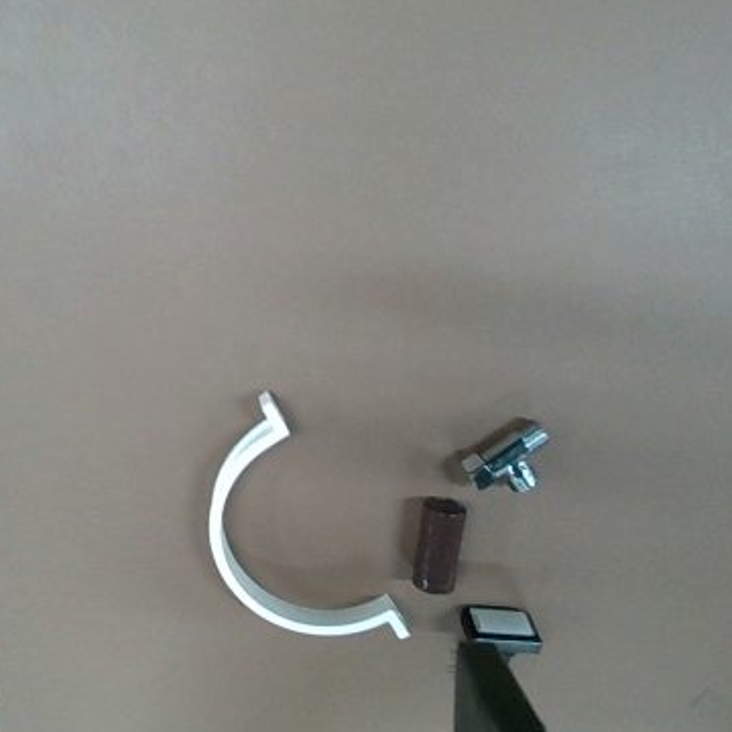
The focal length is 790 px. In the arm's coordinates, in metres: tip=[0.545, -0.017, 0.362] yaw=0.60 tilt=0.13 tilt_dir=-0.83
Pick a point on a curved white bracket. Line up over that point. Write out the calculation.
Curved white bracket: at (358, 619)
Where the gripper would land: (246, 361)
Offset right in the picture ≈ 0.074 m
Offset up in the picture ≈ -0.185 m
Picture right, in the arm's axes = (cos(yaw), sin(yaw)) = (cos(0.60), sin(0.60)) = (0.825, 0.565)
Picture up, in the arm's axes = (-sin(yaw), cos(yaw)) = (-0.565, 0.825)
Move = offset right · picture right + offset up · picture up = 0.074 · (0.825, 0.565) + (-0.185) · (-0.565, 0.825) = (0.166, -0.111) m
Goal = tip + move = (0.545, -0.017) + (0.166, -0.111) = (0.711, -0.128) m
Distance to move = √(0.166² + (-0.111)²) = 0.200 m
Lined up to begin with (within 0.02 m)? 0.200 ≥ 0.02, so no
